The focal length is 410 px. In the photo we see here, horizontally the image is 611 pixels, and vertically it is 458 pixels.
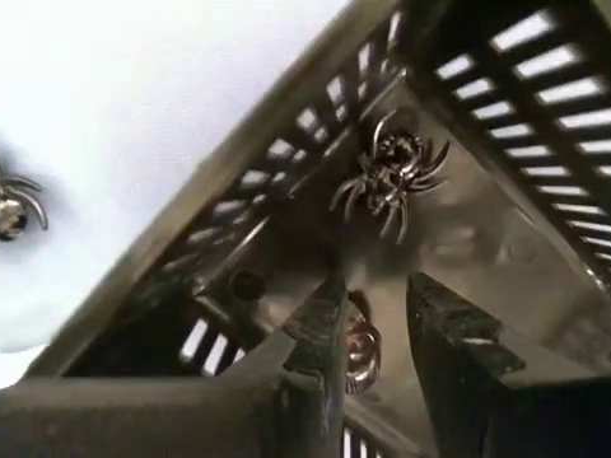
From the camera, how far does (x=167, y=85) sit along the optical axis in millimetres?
106

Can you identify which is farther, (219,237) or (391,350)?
(391,350)

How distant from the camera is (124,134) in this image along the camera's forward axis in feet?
0.356

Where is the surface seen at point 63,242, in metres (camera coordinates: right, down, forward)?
(-0.065, 0.004, 0.115)

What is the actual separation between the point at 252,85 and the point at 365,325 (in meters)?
0.071

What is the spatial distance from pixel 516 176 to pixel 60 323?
131 mm

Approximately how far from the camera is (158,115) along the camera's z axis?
108mm

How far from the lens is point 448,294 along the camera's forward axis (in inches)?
3.48

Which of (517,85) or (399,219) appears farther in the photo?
(399,219)

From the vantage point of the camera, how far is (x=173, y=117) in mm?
108

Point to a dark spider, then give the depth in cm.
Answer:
(388, 172), 10.6 cm

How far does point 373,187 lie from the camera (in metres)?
0.107

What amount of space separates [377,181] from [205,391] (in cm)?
8.0

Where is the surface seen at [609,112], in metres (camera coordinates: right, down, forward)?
(0.050, -0.019, 0.065)

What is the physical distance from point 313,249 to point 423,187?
0.109ft

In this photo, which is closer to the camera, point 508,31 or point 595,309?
point 508,31

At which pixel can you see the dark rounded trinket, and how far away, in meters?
[363, 363], 0.119 meters

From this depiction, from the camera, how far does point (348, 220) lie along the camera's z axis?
11.0 cm

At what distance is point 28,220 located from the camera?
0.371 ft
